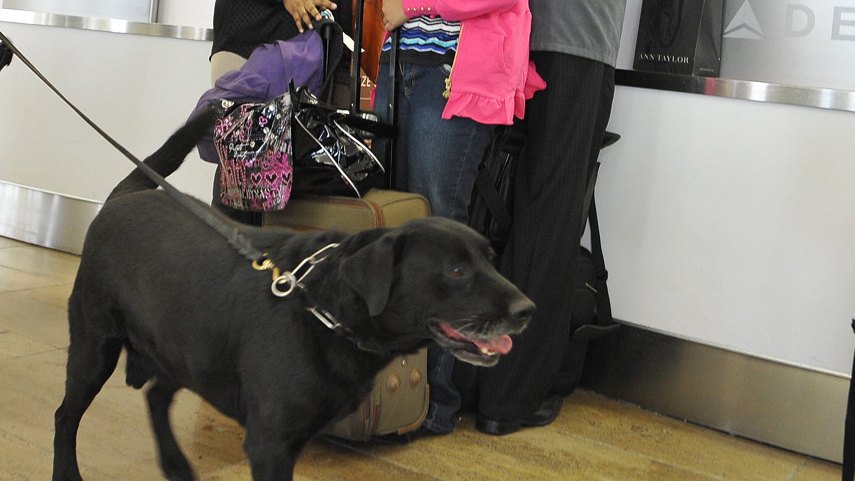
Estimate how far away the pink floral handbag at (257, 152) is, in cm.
249.8
